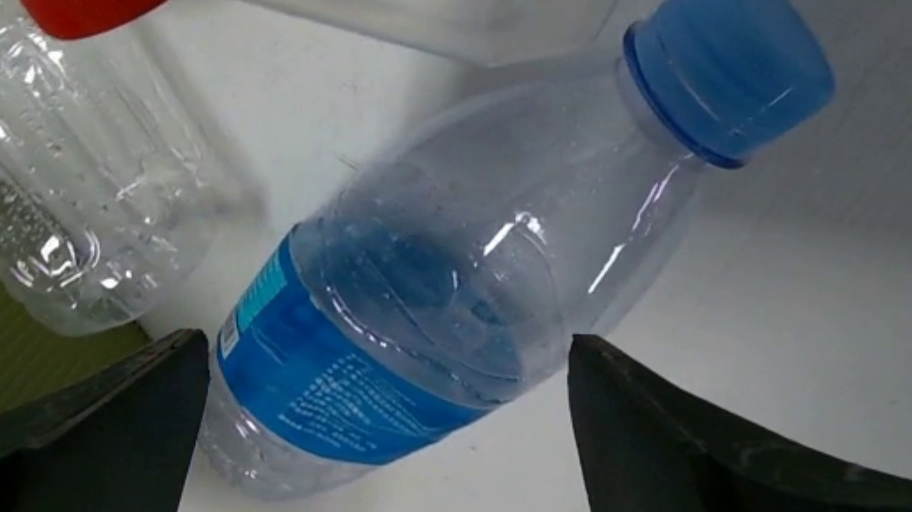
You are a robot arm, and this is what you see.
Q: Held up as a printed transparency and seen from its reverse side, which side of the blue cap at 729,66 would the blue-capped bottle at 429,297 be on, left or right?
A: right
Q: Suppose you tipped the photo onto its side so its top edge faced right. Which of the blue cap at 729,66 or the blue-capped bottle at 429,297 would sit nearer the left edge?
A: the blue-capped bottle
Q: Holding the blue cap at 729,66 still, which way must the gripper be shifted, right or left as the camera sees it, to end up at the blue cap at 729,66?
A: right
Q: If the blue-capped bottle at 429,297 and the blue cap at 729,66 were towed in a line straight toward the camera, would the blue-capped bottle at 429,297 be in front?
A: no
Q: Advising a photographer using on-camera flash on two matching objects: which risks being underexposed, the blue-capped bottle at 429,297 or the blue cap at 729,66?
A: the blue-capped bottle
